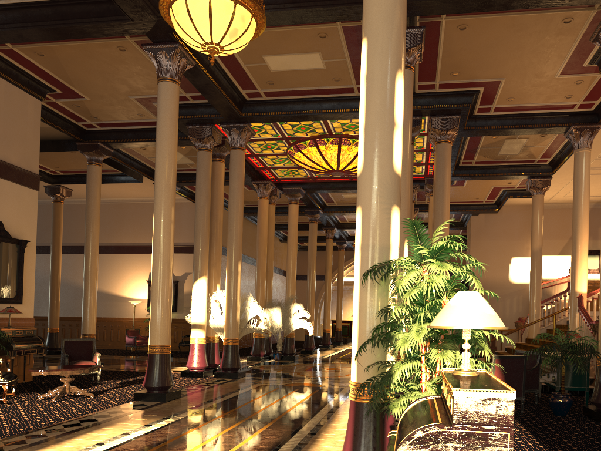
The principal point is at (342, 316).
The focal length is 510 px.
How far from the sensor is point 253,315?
12462 millimetres

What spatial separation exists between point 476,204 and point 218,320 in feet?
40.9

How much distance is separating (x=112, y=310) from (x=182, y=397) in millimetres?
14301

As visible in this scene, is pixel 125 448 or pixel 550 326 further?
pixel 550 326

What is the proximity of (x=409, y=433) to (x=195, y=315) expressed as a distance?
34.4 feet

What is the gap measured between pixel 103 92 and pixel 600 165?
14017 millimetres

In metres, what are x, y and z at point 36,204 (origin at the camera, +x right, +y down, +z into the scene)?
(-6.43, -2.36, 10.73)

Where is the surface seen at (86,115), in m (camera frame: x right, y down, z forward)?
(-6.18, -4.83, 12.26)

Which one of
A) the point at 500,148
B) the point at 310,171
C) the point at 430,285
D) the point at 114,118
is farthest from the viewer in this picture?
the point at 310,171

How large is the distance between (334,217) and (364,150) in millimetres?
20093

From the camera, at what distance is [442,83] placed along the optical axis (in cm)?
1029

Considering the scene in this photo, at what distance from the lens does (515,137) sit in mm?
13182

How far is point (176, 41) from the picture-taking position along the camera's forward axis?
833 cm

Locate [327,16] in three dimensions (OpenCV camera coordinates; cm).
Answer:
(-25, -445, 758)

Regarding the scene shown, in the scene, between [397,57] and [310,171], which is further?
[310,171]

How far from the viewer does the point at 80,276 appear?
21.6m

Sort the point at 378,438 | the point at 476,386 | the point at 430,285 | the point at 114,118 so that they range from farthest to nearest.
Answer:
the point at 114,118
the point at 378,438
the point at 430,285
the point at 476,386

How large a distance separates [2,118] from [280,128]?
592 cm

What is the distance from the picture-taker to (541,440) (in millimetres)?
6149

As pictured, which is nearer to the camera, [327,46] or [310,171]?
[327,46]

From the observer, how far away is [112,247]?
21.4m

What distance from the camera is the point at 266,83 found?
10410mm

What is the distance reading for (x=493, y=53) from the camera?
9.11m
